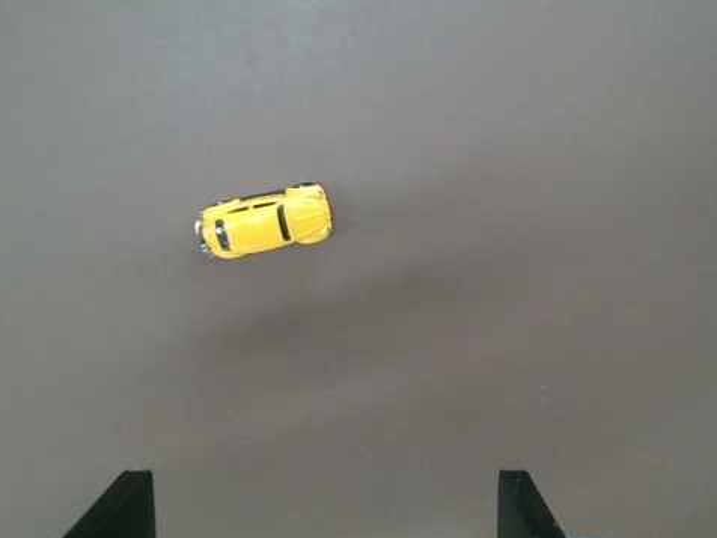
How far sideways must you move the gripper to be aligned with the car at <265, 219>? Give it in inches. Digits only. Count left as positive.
+2.7
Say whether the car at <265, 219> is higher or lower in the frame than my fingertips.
higher
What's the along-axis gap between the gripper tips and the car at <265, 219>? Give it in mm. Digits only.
305
